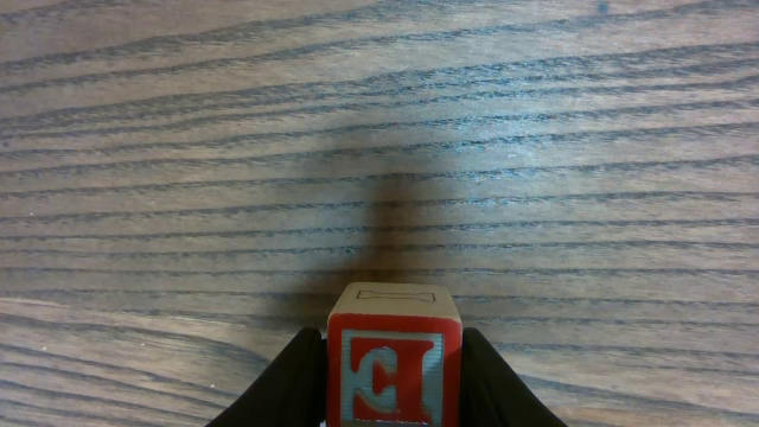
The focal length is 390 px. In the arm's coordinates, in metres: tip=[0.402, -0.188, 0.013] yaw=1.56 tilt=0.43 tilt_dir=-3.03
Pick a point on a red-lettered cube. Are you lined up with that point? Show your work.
Red-lettered cube: pixel (394, 355)
Going straight down, the gripper lands at: (376, 350)
Offset right in the image ≈ 0.005 m
Offset up in the image ≈ 0.005 m
Image right, in the arm's axes = (cos(yaw), sin(yaw)) = (cos(1.56), sin(1.56)) = (0.011, 1.000)
Image up, in the arm's axes = (-sin(yaw), cos(yaw)) = (-1.000, 0.011)
Move = offset right · image right + offset up · image up = 0.005 · (0.011, 1.000) + 0.005 · (-1.000, 0.011) = (-0.005, 0.005) m
Target = tip + move = (0.402, -0.188) + (-0.005, 0.005) = (0.397, -0.183) m
Distance to move = √((-0.005)² + 0.005²) = 0.007 m
Lined up (within 0.02 m)? 0.007 < 0.02, so yes
